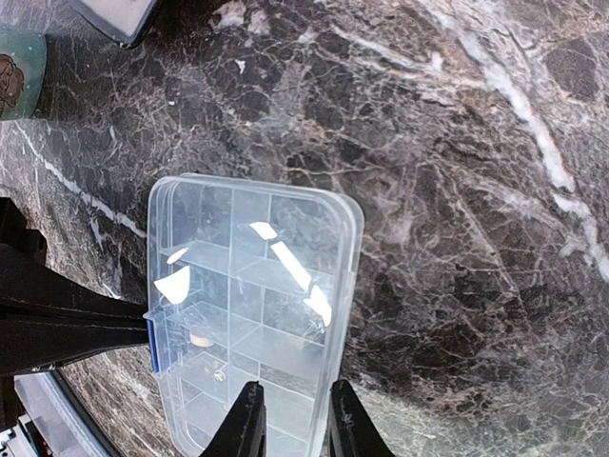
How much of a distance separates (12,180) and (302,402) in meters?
0.328

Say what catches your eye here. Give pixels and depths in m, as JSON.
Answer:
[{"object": "tan pill", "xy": [199, 338], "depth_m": 0.128}, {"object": "box", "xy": [247, 286], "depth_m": 0.109}]

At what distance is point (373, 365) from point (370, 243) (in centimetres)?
4.0

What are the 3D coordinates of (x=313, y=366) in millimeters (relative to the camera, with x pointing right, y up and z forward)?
(6, -46, 102)

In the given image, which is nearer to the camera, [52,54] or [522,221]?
[522,221]

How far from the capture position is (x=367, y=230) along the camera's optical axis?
0.298 feet

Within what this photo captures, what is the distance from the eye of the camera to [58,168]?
0.174 meters

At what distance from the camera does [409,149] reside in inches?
3.21

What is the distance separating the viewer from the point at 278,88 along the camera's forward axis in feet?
0.314

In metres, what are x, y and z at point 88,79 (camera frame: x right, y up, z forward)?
(-0.116, 0.084, 0.145)

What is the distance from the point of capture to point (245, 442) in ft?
0.204

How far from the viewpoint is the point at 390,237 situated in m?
0.088

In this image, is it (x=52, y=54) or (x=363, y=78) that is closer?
(x=363, y=78)

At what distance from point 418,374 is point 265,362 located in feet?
0.177

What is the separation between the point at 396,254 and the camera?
0.088 metres

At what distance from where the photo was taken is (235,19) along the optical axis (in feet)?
0.322

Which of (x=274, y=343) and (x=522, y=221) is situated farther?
(x=274, y=343)

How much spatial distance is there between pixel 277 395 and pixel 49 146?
0.215m
